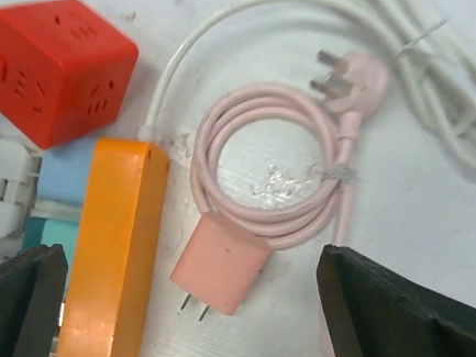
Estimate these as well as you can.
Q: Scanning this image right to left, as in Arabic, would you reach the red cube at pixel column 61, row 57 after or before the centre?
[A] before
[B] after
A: B
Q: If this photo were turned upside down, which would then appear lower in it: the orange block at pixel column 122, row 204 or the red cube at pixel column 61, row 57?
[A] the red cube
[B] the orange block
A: A
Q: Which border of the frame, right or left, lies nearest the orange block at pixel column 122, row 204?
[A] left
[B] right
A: A
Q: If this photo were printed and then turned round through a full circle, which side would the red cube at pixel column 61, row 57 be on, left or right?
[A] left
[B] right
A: A
